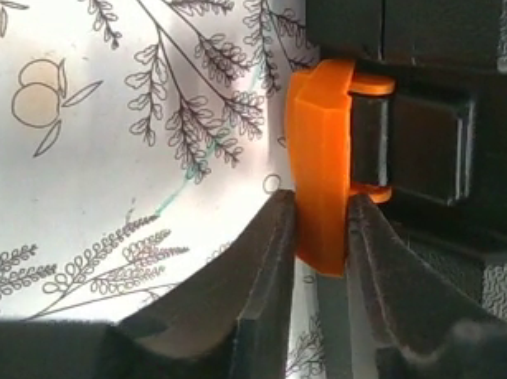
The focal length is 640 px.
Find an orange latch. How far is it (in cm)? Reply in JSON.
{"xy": [317, 98], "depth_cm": 14.0}
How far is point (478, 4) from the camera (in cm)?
12.4
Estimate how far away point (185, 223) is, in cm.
15.6
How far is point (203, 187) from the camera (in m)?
0.16
